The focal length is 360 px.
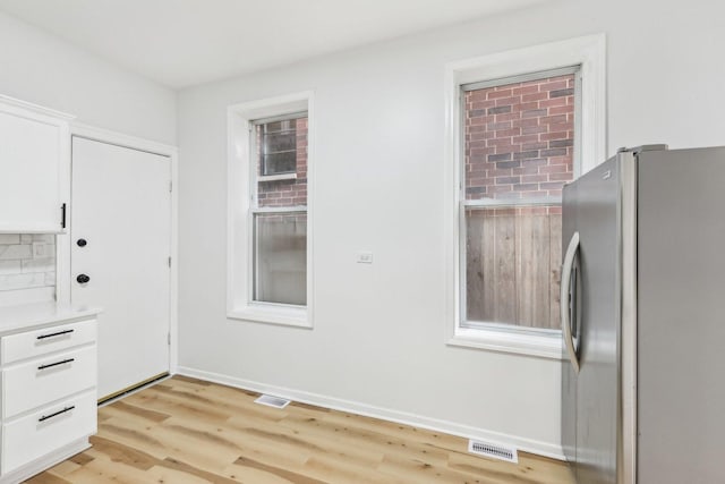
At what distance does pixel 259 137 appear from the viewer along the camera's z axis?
3432 mm

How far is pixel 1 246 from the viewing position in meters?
2.30

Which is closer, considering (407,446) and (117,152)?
(407,446)

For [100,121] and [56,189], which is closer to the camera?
[56,189]

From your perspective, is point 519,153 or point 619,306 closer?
point 619,306

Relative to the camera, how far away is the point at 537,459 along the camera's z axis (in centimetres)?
216

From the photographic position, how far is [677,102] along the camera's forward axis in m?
1.91

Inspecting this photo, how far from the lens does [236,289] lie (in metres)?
3.27

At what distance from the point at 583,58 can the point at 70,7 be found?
3.14 meters

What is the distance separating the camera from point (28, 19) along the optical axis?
2.37 meters

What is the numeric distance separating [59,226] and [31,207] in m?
0.18

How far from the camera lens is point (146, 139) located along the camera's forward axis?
3.16 m

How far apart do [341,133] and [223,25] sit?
105 centimetres

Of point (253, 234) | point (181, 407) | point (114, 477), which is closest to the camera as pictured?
point (114, 477)

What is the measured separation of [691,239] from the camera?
1.04 metres

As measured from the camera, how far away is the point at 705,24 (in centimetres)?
186

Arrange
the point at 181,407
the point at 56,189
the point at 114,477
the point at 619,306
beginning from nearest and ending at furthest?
the point at 619,306 < the point at 114,477 < the point at 56,189 < the point at 181,407

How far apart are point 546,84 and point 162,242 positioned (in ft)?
11.0

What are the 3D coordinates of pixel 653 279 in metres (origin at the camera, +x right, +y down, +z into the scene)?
(0.87, 0.11, 1.07)

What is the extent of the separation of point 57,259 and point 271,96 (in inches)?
79.1

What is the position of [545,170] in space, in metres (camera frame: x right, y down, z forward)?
(1.21, -0.47, 2.39)

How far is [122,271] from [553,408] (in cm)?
335

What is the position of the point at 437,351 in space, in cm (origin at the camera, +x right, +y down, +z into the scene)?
(51, 75, 246)
